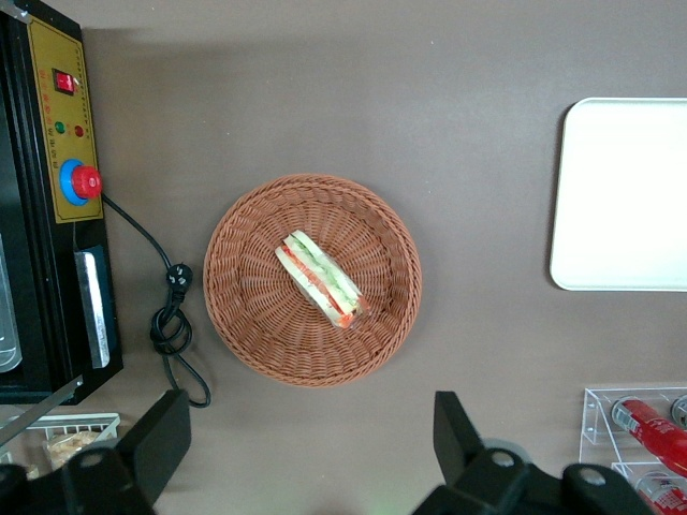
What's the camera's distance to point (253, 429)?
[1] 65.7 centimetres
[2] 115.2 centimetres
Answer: 1
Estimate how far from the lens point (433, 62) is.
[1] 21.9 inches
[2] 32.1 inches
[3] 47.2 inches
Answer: 1
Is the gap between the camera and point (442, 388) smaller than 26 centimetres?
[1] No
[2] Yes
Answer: 1
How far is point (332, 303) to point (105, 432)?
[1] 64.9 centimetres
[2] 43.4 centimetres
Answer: 2
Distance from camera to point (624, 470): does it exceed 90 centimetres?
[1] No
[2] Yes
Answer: 1
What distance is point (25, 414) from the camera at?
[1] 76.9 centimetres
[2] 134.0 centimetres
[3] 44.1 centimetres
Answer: 3
